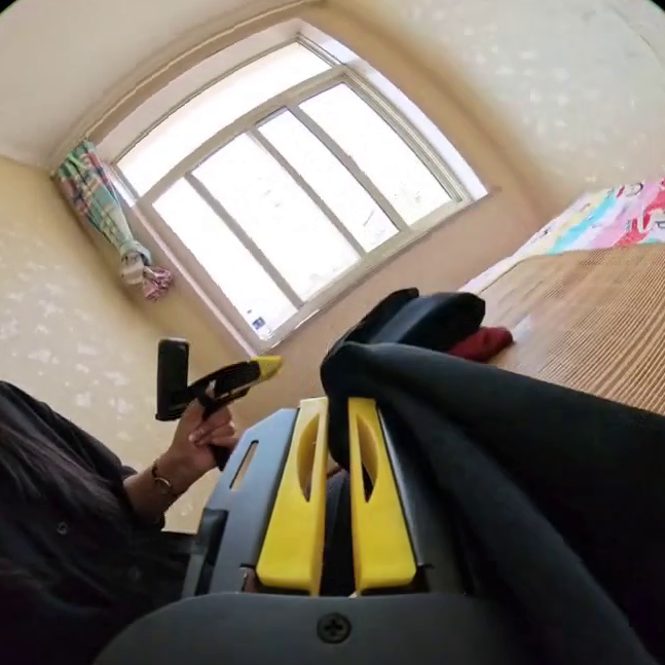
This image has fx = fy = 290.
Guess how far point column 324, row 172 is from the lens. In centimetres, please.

about 176 cm

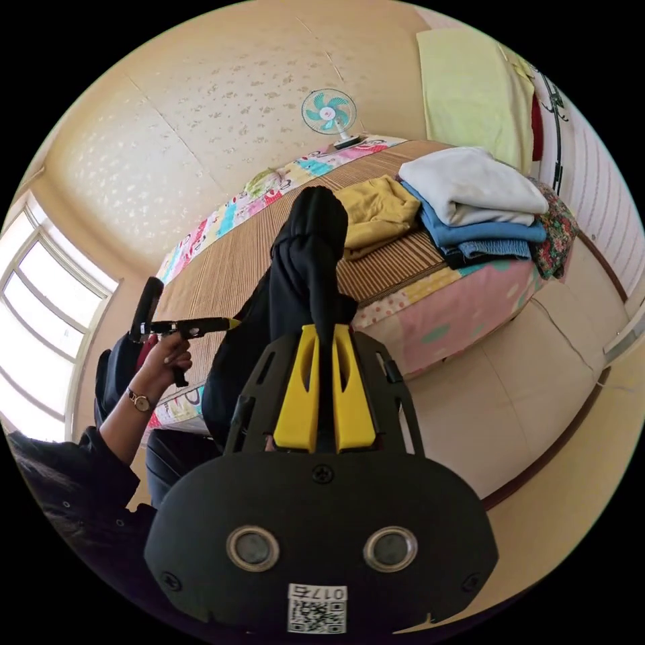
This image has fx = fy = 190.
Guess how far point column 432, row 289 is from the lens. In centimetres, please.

about 29 cm

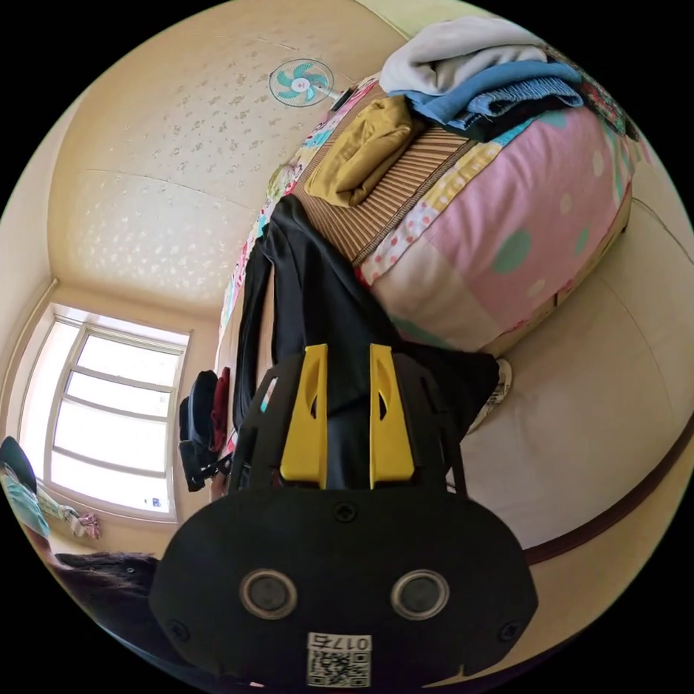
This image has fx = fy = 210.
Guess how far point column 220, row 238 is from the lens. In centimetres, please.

about 143 cm

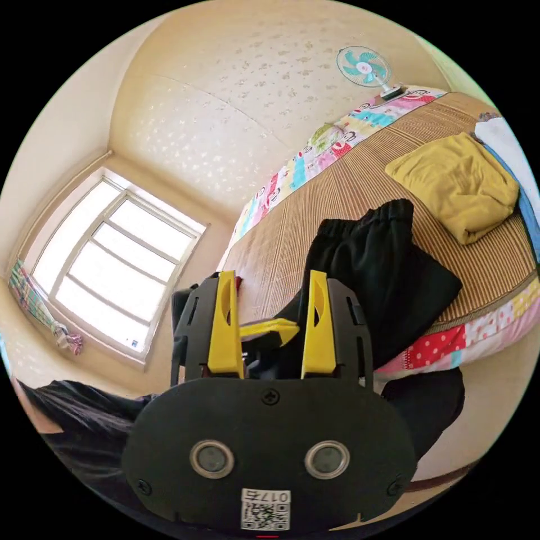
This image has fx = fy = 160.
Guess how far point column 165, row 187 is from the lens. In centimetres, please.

about 172 cm

